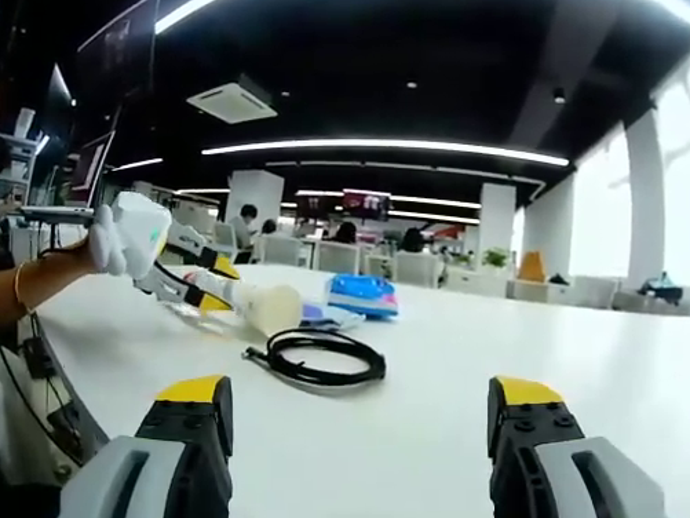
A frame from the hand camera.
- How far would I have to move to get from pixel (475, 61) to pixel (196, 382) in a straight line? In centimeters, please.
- 310.0 cm
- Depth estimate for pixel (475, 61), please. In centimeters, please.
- 212.8 cm
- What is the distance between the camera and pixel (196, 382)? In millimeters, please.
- 96 mm
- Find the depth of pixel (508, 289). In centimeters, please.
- 298.9 cm
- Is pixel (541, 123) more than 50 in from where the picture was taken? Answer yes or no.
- yes
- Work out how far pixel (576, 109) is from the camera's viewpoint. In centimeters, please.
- 223.4 cm
